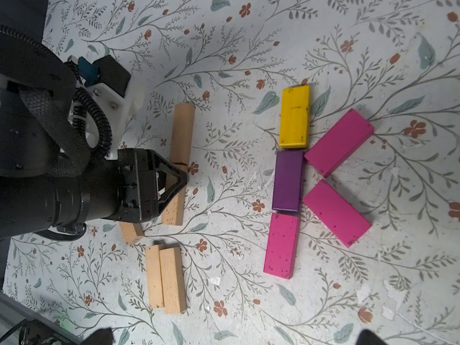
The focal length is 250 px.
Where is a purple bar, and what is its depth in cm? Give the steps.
Position in the image: (288, 158)
Opposite edges: (286, 210), (290, 150)
Size in the image = sqrt((290 - 286)**2 + (210 - 150)**2) = 60 px
True size ~ 6.0 cm
Depth = focal length * true size / size in the image = 250 * 6.0 / 60 = 25.0 cm
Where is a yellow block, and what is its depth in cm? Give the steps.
Position in the image: (296, 96)
Opposite edges: (293, 148), (296, 87)
Size in the image = sqrt((296 - 293)**2 + (148 - 87)**2) = 61 px
True size ~ 6.2 cm
Depth = focal length * true size / size in the image = 250 * 6.2 / 61 = 25.4 cm
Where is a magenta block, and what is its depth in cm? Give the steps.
Position in the image: (352, 130)
Opposite edges: (328, 131), (351, 154)
Size in the image = sqrt((351 - 328)**2 + (154 - 131)**2) = 33 px
True size ~ 3.1 cm
Depth = focal length * true size / size in the image = 250 * 3.1 / 33 = 23.5 cm
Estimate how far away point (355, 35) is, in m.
0.25
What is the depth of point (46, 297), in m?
0.45
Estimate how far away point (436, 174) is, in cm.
21.4
